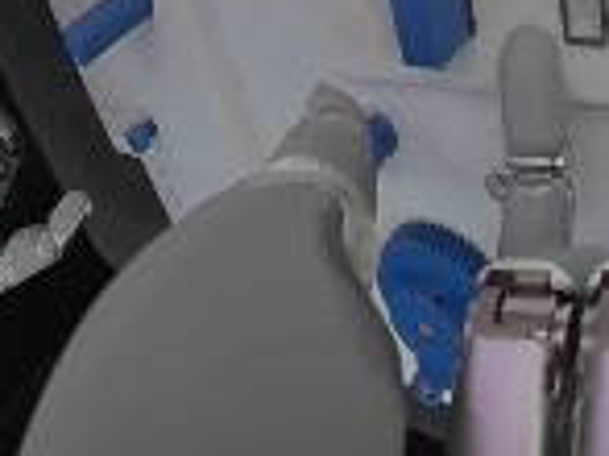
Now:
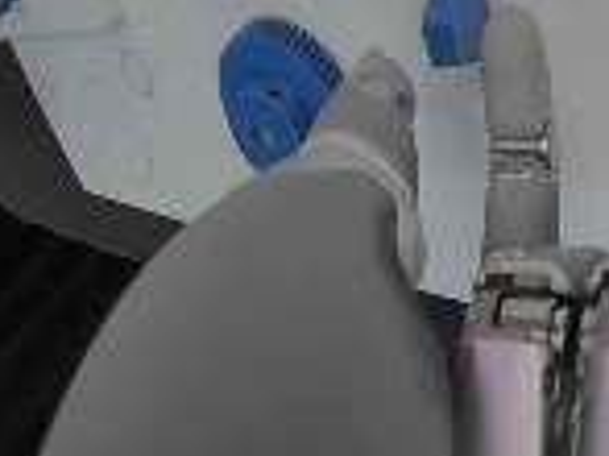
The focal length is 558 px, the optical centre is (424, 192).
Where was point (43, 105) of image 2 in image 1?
[172, 213]
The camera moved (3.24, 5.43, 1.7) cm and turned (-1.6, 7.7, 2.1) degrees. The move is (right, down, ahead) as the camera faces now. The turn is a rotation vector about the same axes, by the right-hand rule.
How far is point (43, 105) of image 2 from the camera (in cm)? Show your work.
Match in image 1: (172, 213)
Lens distortion: too large to triangulate
Estimated depth: about 31.5 cm
